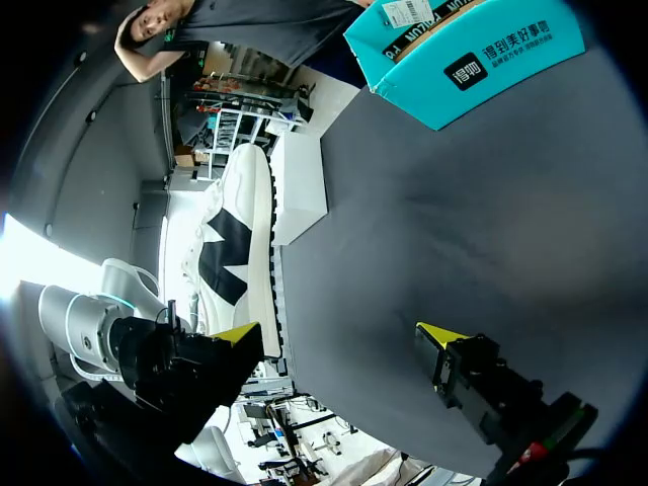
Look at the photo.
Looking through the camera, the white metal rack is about 123.9 in away.
